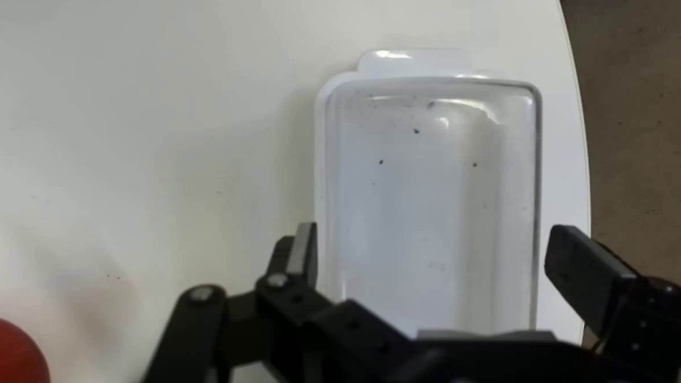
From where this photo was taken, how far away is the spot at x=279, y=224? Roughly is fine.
247 millimetres

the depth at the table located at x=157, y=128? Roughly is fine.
247 millimetres

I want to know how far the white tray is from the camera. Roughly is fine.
212 millimetres

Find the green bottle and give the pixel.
The camera can't see the green bottle from here.

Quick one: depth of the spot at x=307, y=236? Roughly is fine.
143 millimetres

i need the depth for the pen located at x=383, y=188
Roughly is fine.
I'd need a view that shows the pen, and this one doesn't.

